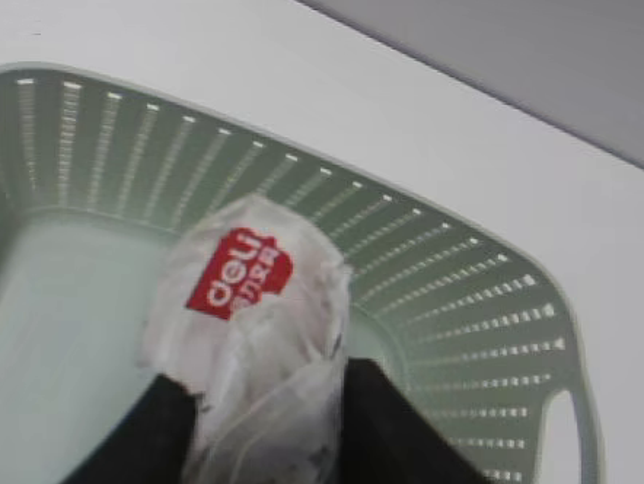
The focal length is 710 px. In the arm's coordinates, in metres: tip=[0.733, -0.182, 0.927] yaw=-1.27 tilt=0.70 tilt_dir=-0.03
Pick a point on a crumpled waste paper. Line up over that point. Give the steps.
Crumpled waste paper: at (251, 314)
Going straight down, the gripper lands at: (271, 421)
Offset right in the picture ≈ -0.008 m
Offset up in the picture ≈ 0.016 m
Picture right, in the arm's axes = (cos(yaw), sin(yaw)) = (cos(-1.27), sin(-1.27)) = (0.296, -0.955)
Picture up, in the arm's axes = (-sin(yaw), cos(yaw)) = (0.955, 0.296)
Move = offset right * picture right + offset up * picture up = -0.008 * (0.296, -0.955) + 0.016 * (0.955, 0.296) = (0.013, 0.012) m
Goal = tip + move = (0.733, -0.182) + (0.013, 0.012) = (0.746, -0.170) m
Distance to move = sqrt(0.013^2 + 0.012^2) = 0.018 m
Lined up before the move (within 0.02 m)? 0.018 < 0.02, so yes
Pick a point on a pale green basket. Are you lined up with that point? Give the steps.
Pale green basket: at (85, 130)
Going straight down, the gripper lands at: (271, 421)
Offset right in the picture ≈ -0.031 m
Offset up in the picture ≈ 0.088 m
Picture right, in the arm's axes = (cos(yaw), sin(yaw)) = (cos(-1.27), sin(-1.27)) = (0.296, -0.955)
Picture up, in the arm's axes = (-sin(yaw), cos(yaw)) = (0.955, 0.296)
Move = offset right * picture right + offset up * picture up = -0.031 * (0.296, -0.955) + 0.088 * (0.955, 0.296) = (0.075, 0.056) m
Goal = tip + move = (0.733, -0.182) + (0.075, 0.056) = (0.808, -0.126) m
Distance to move = sqrt(0.075^2 + 0.056^2) = 0.094 m
Lined up (within 0.02 m)? 0.094 >= 0.02, so no
